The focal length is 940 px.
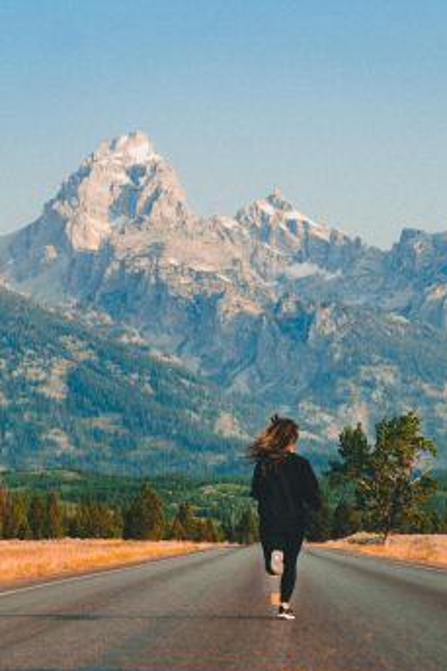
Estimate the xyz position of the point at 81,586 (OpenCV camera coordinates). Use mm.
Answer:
(-3017, 5322, 19590)

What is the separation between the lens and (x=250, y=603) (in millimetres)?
14465

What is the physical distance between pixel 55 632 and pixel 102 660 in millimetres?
2341

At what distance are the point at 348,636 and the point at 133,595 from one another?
23.5 feet

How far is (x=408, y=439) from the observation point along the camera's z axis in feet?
253

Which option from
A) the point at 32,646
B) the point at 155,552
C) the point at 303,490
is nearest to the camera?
the point at 32,646

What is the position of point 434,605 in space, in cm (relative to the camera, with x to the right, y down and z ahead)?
(332, 427, 1436)

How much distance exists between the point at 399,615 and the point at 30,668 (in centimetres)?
639

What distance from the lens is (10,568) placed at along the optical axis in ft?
84.4

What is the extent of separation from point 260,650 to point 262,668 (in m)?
1.16

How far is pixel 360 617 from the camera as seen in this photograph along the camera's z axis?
1219 centimetres

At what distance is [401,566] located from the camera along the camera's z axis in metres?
31.3

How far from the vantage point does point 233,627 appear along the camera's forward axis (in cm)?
1097

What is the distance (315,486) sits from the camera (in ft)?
39.3

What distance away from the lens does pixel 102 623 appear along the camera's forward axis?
11.4 m

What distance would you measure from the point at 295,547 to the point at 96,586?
342 inches

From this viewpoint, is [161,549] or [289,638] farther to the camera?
[161,549]

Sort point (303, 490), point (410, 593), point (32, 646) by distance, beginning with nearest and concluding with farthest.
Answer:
point (32, 646) → point (303, 490) → point (410, 593)

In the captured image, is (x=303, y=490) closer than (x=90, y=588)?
Yes

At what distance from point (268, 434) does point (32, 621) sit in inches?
152

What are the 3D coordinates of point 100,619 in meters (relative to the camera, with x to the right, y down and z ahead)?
(-1.59, 3.68, 11.92)

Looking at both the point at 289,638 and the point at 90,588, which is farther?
the point at 90,588

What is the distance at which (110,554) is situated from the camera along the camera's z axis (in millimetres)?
42074
